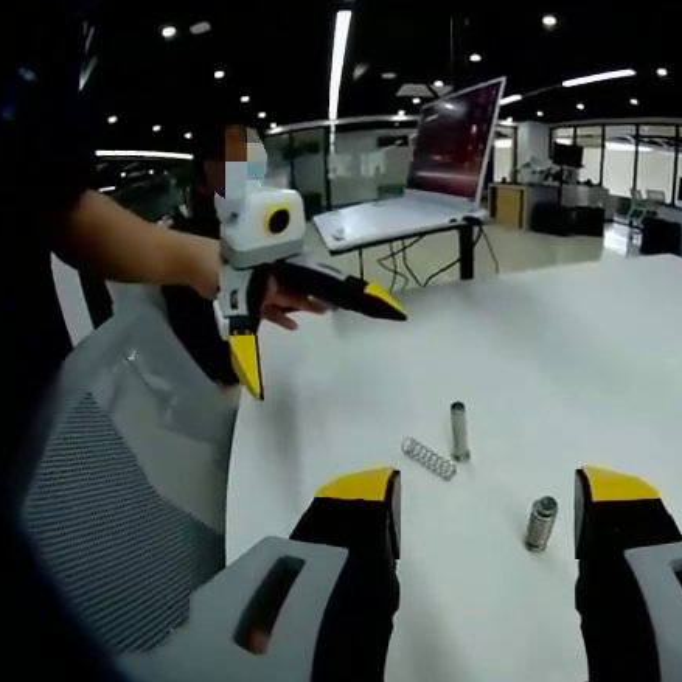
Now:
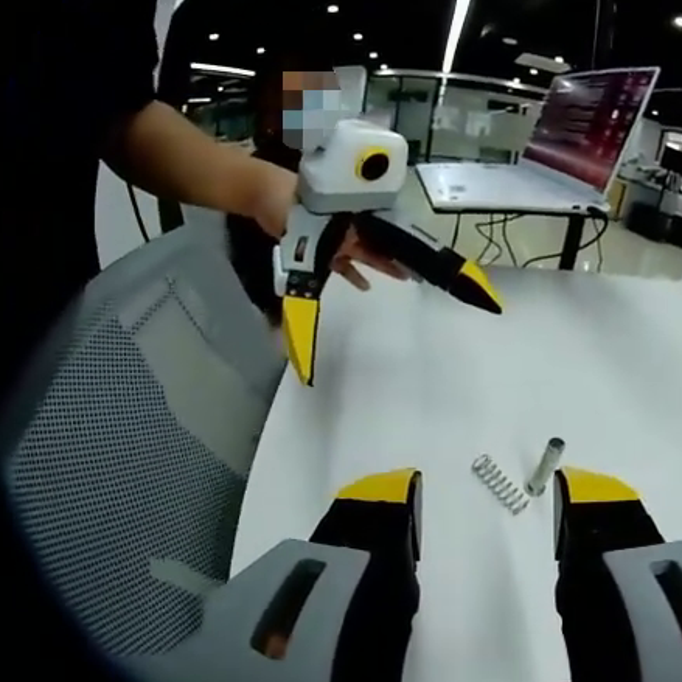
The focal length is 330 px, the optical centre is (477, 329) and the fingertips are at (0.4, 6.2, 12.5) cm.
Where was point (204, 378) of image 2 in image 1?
[174, 436]
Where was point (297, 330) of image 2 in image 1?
[244, 358]
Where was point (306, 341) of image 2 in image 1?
[254, 367]
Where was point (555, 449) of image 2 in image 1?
[459, 412]
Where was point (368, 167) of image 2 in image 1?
[274, 222]
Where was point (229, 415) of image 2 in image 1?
[197, 477]
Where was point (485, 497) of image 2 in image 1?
[420, 473]
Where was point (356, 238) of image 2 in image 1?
[277, 287]
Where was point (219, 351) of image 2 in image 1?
[179, 417]
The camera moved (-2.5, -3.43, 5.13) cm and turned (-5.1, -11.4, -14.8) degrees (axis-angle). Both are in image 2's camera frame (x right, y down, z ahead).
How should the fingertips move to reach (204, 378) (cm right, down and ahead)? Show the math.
Match in image 1: (174, 436)
Lens distortion: too large to triangulate
Depth ≈ 19.8 cm
Right of the camera ≈ -22.2 cm
Down from the camera ≈ 4.0 cm
From the fingertips = (right, down, depth) − fingertips = (-22.2, 4.0, 19.8) − (0.4, 6.2, 12.5) = (-22.6, -2.2, 7.3) cm
Would closing now pinch that exact spot? no
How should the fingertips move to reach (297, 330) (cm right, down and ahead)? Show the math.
Match in image 1: (244, 358)
Lens distortion: too large to triangulate
Depth ≈ 16.2 cm
Right of the camera ≈ -9.8 cm
Down from the camera ≈ 0.0 cm
From the fingertips = (right, down, depth) − fingertips = (-9.8, 0.0, 16.2) − (0.4, 6.2, 12.5) = (-10.2, -6.2, 3.7) cm
Would closing now pinch that exact spot? no
